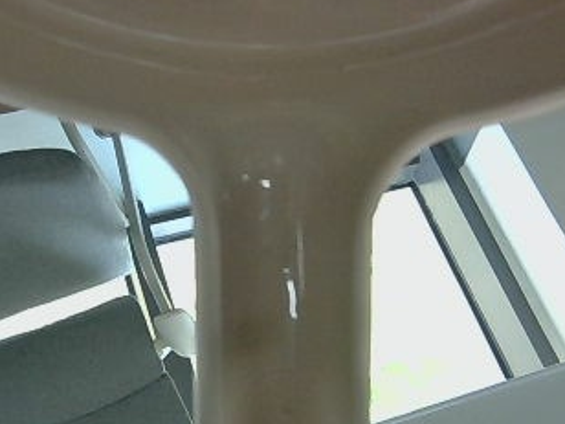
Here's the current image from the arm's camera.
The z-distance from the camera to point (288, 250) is 13.5 cm.
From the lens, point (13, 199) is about 125.6 cm away.
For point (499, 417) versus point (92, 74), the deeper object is point (499, 417).
